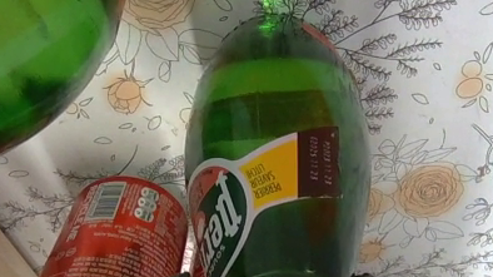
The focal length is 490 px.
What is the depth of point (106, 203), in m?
0.25
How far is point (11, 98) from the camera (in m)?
0.13
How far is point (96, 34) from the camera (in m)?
0.16
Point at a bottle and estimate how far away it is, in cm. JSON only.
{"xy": [278, 137], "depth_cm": 14.9}
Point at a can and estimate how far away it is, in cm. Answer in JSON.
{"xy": [120, 243], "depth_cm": 22.8}
